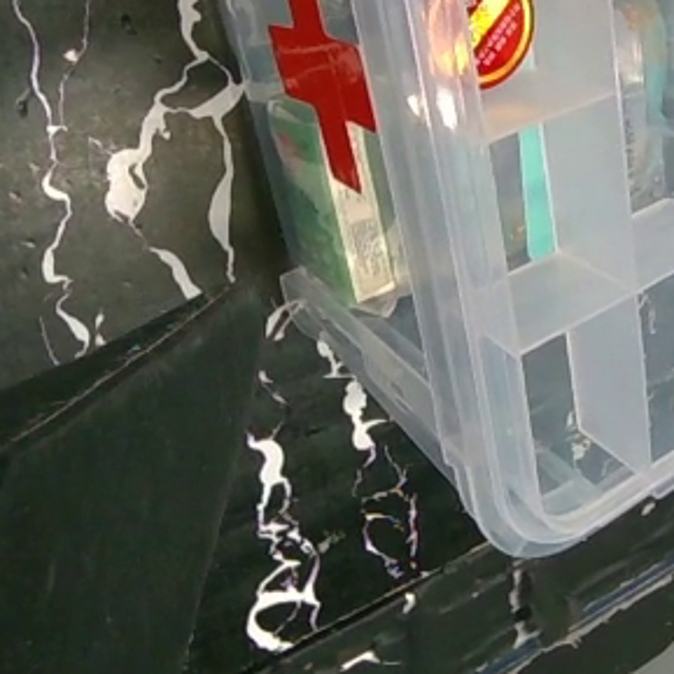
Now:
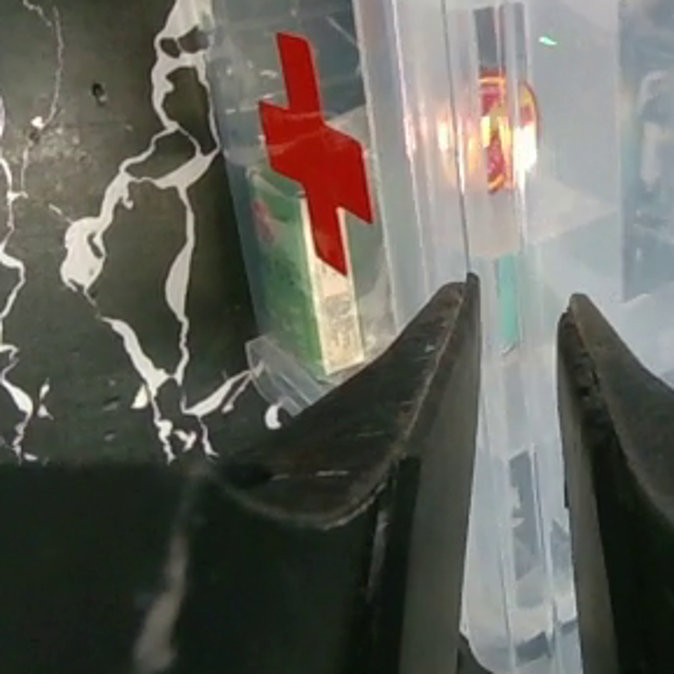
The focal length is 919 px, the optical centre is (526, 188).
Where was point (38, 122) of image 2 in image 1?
[71, 55]
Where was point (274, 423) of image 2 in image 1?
[325, 352]
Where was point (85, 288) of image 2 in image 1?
[130, 218]
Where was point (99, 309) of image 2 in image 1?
[145, 239]
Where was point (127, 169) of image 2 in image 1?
[161, 99]
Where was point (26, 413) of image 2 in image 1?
[84, 343]
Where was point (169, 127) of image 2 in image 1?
[199, 56]
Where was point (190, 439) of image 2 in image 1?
hidden
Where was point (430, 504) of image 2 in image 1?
on the gripper
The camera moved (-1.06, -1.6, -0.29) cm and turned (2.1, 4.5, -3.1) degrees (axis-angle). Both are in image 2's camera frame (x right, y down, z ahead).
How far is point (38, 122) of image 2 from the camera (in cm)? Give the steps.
Match in image 1: (71, 55)
Lens distortion: small
Without the rotation = (71, 55) rotated by (-2.1, -4.5, 3.1) degrees = (-13, 57)
Disparity in y = 57 - 122 = -65 px
Pixels from centre = 57 - 188 = -131 px
Depth = (focal length · move down - pixels from centre · move ahead) / disparity = (919 · (-1.6) - (-131) · (-0.29)) / (-65) = (-1470.4 - 37.99) / (-65) = -1508.39 / (-65) = 23.2 cm
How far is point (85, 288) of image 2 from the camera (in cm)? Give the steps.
Match in image 1: (130, 218)
Lens distortion: small
Without the rotation = (130, 218) rotated by (-2.1, -4.5, 3.1) degrees = (39, 229)
Disparity in y = 229 - 288 = -59 px
Pixels from centre = 229 - 188 = 41 px
Depth = (focal length · move down - pixels from centre · move ahead) / disparity = (919 · (-1.6) - 41 · (-0.29)) / (-59) = (-1470.4 - (-11.89)) / (-59) = -1458.51 / (-59) = 24.7 cm
